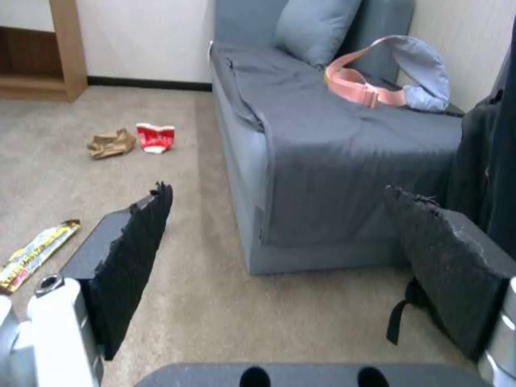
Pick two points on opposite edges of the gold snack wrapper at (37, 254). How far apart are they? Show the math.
Actual size ≈ 6.3 cm
Endpoints: (27, 244), (44, 261)
Size in pixels = √((44 − 27)² + (261 − 244)²) = 24 px
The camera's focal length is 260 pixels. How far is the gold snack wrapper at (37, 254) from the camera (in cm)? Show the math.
Distance from the camera = focal length × actual size / size in pixels = 260 × 6.3 / 24 = 68.2 cm
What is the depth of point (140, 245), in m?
0.092
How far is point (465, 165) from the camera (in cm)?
60.2
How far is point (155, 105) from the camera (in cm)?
160.6
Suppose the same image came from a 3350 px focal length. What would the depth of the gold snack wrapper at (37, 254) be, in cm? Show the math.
Distance from the camera = focal length × actual size / size in pixels = 3350 × 6.3 / 24 = 879.4 cm
